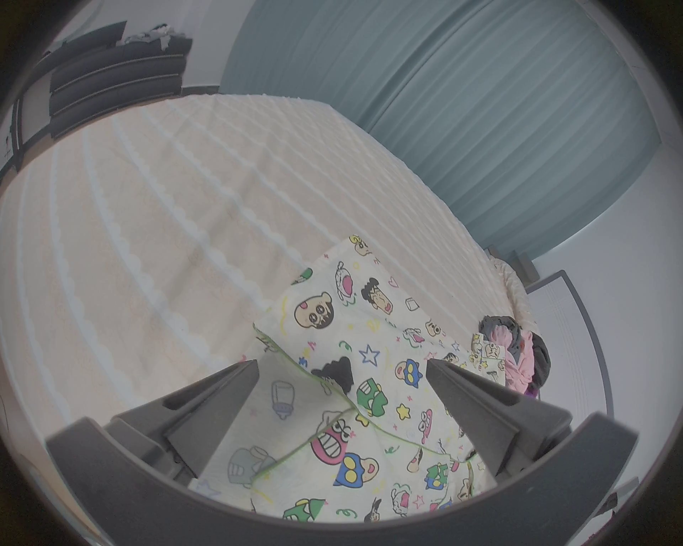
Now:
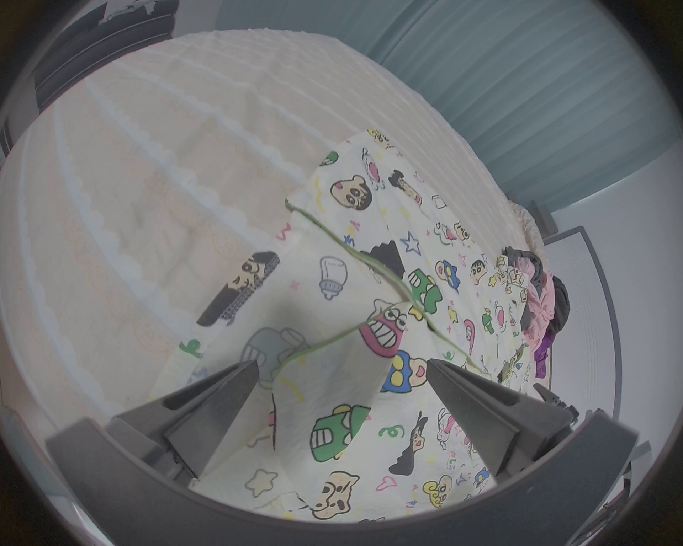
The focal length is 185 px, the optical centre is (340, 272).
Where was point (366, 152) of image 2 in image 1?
[342, 266]
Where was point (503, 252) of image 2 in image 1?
[480, 325]
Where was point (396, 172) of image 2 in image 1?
[371, 280]
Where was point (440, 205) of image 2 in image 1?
[413, 307]
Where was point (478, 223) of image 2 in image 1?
[453, 306]
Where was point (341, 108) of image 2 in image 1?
[323, 213]
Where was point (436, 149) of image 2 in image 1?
[415, 232]
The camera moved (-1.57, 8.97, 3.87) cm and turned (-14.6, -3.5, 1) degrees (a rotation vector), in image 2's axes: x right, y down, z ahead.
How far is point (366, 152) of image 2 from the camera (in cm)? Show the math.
In image 1: (342, 266)
Lens distortion: too large to triangulate
Estimated depth ≈ 21.9 cm
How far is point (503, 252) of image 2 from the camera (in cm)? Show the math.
In image 1: (480, 325)
Lens distortion: too large to triangulate
Estimated depth ≈ 41.8 cm
